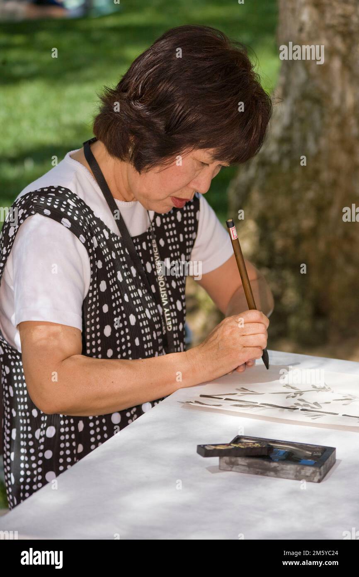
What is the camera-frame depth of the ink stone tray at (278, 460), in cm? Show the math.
Edge pixels: (219, 458), (328, 472)
True size across the view ≈ 15.3 cm
Size in the image = √((328 − 219)² + (472 − 458)²) = 110 px
Focal length ≈ 1830 px
Distance from the camera = focal length × true size ÷ size in the image = 1830 × 15.3 ÷ 110 = 254.5 cm
